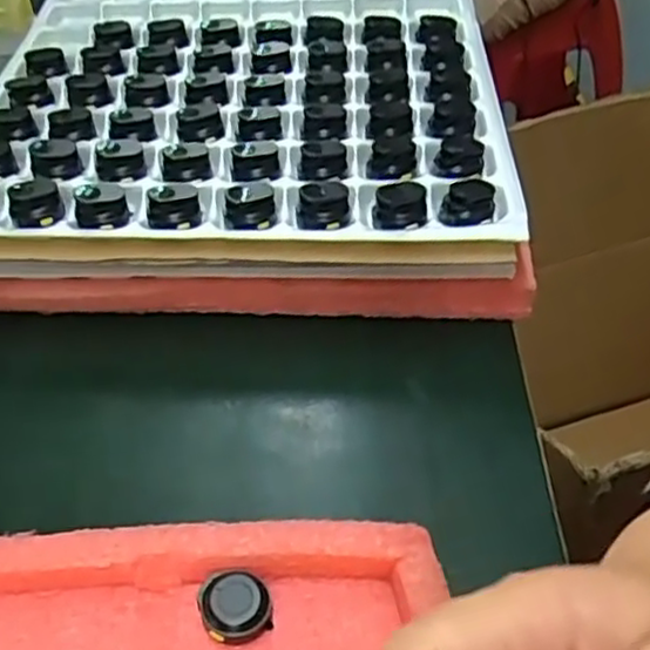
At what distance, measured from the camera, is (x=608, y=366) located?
46.57 inches

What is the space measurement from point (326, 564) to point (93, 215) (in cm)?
23.9

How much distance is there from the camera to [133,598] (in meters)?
0.341

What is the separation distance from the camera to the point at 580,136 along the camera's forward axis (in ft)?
2.810

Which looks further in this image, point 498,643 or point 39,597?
point 39,597

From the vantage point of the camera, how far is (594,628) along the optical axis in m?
0.195

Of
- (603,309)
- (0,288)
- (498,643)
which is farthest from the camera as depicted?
(603,309)

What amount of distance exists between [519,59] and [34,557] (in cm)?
133.1

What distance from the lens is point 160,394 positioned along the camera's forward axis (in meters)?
0.471

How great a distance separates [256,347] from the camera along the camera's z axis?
489 mm

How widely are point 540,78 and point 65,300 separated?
4.057 feet

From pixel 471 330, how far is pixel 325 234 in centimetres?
11.2

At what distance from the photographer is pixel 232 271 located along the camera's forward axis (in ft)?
1.509

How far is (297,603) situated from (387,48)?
15.60 inches

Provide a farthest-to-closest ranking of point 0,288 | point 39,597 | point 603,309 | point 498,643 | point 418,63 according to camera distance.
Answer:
point 603,309, point 418,63, point 0,288, point 39,597, point 498,643

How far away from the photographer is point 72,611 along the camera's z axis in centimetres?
33.6

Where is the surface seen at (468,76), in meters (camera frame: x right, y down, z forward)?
(0.099, -0.171, 0.564)

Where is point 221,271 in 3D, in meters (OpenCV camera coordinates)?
(-0.060, -0.031, 0.458)

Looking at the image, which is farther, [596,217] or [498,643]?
[596,217]

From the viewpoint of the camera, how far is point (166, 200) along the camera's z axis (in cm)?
44.6

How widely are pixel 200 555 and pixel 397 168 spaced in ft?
0.850

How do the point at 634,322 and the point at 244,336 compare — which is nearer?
the point at 244,336

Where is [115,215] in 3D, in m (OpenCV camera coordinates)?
(-0.121, -0.063, 0.456)
